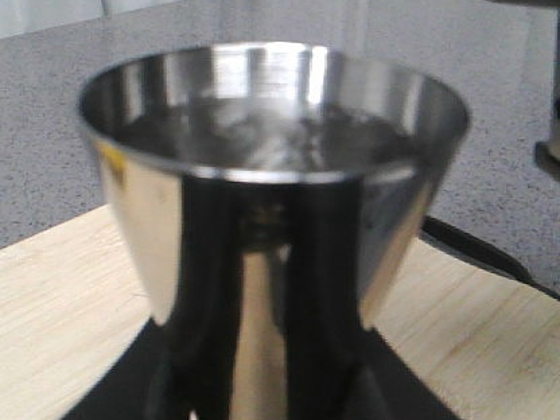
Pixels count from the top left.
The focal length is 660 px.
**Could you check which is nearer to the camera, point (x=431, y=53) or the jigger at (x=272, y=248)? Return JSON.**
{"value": "jigger at (x=272, y=248)"}

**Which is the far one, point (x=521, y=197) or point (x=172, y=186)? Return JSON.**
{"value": "point (x=521, y=197)"}

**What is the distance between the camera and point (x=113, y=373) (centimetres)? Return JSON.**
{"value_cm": 9}

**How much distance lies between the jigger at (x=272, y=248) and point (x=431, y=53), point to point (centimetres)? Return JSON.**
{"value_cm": 57}

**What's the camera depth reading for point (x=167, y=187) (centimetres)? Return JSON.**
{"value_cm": 6}

